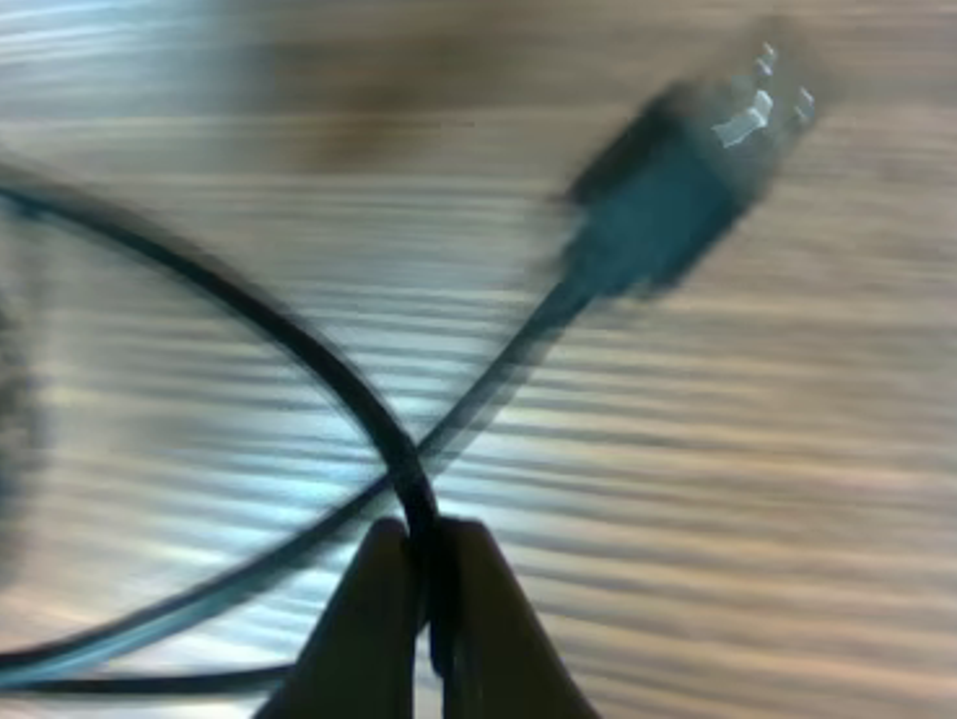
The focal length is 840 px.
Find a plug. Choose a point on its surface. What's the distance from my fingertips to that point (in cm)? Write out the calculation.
Where the fingertips would meet: pixel (431, 558), depth ≈ 9.5 cm
Plug: pixel (675, 182), depth ≈ 14.7 cm
Forward = object depth - fingertip depth = 14.7 - 9.5 = 5.2 cm
Right of the fingertips ≈ 4.3 cm
Down from the fingertips ≈ -4.6 cm
Straight-line distance = sqrt(forward^2 + right^2 + down^2) = sqrt(5.2^2 + 4.3^2 + (-4.6)^2) = 8.2 cm
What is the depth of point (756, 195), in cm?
14.3
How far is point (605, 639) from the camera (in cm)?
18.1
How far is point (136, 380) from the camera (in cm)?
20.8
